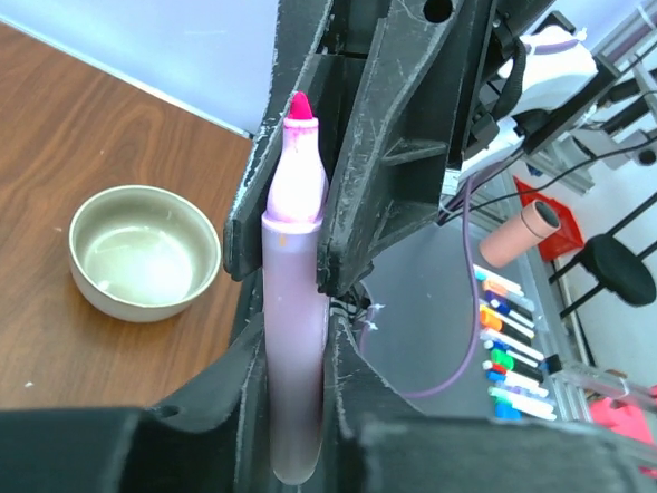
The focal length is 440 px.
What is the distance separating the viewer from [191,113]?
0.658 m

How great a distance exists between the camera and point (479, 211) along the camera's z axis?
0.929 meters

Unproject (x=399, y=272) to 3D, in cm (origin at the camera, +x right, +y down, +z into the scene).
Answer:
(11.1, 4.1, 68.2)

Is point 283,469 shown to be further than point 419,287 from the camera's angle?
No

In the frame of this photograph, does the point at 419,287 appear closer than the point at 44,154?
No

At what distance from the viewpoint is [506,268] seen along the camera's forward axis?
848 mm

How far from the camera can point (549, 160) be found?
1.233 metres

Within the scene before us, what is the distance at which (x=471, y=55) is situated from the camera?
14.7 centimetres

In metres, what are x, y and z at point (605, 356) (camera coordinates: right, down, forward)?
(1.383, 0.549, 2.160)

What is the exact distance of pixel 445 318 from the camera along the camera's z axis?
0.677 metres

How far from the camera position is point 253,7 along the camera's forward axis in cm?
59.7

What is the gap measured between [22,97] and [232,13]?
291mm

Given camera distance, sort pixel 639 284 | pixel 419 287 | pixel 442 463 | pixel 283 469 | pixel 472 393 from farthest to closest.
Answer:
pixel 639 284 → pixel 419 287 → pixel 472 393 → pixel 283 469 → pixel 442 463

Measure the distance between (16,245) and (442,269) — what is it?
599mm

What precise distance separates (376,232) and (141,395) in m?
0.363

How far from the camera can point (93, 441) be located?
0.032m

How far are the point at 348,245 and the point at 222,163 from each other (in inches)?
22.64

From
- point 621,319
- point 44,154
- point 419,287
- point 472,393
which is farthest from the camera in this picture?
point 621,319

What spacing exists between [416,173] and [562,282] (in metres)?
2.475

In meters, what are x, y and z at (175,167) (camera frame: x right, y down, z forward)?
(-0.205, -0.105, 0.580)

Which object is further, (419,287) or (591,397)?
(591,397)

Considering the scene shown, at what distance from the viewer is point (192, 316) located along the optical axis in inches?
18.63

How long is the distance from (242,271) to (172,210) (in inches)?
16.43
